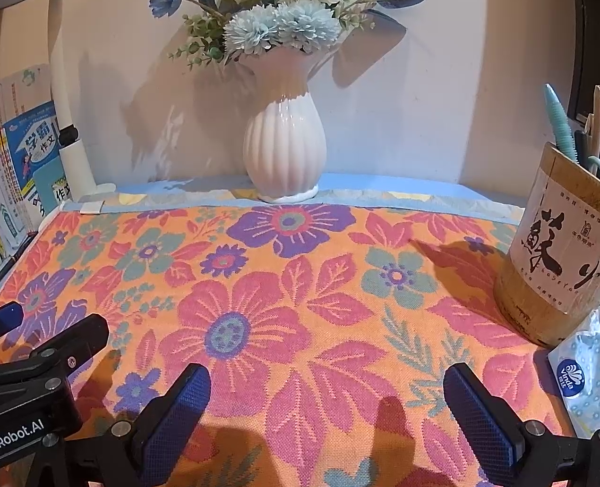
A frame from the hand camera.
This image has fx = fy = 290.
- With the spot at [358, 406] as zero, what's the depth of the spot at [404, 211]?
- 0.157 meters.
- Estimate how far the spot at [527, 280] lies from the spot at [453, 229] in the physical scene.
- 0.117 meters.
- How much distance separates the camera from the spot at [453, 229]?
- 0.258 meters.
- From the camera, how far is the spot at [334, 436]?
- 0.116 meters.
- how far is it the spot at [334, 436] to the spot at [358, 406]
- 0.021 meters.
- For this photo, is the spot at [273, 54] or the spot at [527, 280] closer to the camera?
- The spot at [527, 280].
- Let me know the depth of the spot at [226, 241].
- 0.259 meters.
